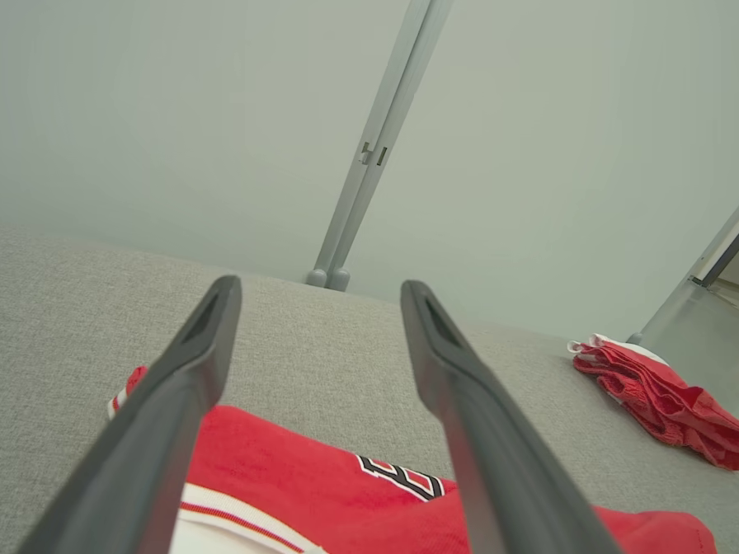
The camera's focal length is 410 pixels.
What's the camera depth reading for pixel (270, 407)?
0.269 m
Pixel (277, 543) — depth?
0.179 m
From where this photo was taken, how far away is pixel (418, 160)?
0.752 m
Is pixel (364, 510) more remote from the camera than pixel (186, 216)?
no
